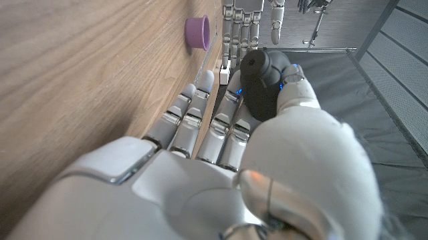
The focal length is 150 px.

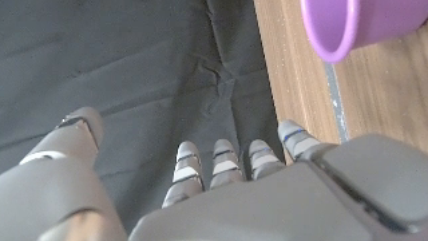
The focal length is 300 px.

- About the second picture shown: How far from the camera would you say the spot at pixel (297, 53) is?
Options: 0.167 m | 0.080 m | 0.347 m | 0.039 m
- 0.347 m
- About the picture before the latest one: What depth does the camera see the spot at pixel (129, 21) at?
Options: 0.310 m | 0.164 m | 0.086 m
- 0.164 m
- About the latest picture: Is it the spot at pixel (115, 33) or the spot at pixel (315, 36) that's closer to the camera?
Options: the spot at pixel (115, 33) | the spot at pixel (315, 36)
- the spot at pixel (315, 36)
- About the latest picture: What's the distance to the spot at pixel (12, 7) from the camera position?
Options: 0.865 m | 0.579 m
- 0.579 m
